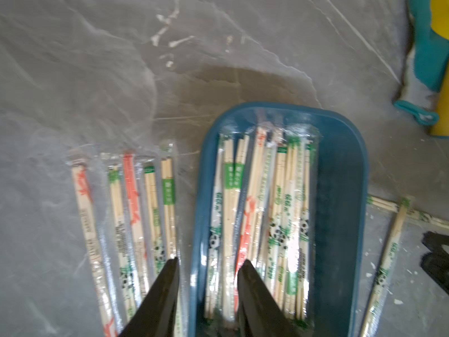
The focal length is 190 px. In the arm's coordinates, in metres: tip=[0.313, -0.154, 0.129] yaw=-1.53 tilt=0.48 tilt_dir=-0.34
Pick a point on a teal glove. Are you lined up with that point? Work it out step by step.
Teal glove: at (417, 98)
Going straight down, the gripper lands at: (184, 208)
Offset right in the image ≈ 0.319 m
Offset up in the image ≈ 0.129 m
Image right, in the arm's axes = (cos(yaw), sin(yaw)) = (cos(-1.53), sin(-1.53)) = (0.041, -0.999)
Image up, in the arm's axes = (-sin(yaw), cos(yaw)) = (0.999, 0.041)
Move = offset right * image right + offset up * image up = 0.319 * (0.041, -0.999) + 0.129 * (0.999, 0.041) = (0.142, -0.313) m
Goal = tip + move = (0.313, -0.154) + (0.142, -0.313) = (0.455, -0.467) m
Length of the move = sqrt(0.142^2 + (-0.313)^2) = 0.344 m
Lined up (within 0.02 m)? 0.344 >= 0.02, so no
